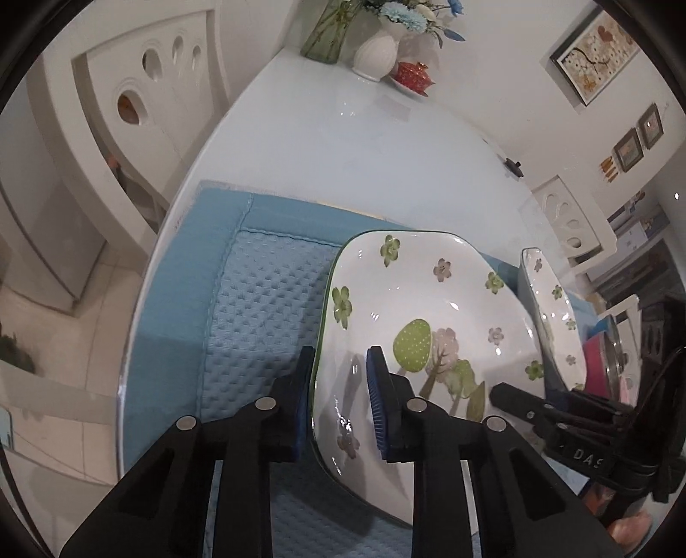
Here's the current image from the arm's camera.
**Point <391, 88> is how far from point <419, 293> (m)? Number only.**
0.56

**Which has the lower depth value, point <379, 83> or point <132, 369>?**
point <132, 369>

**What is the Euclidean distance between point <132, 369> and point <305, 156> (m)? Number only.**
0.20

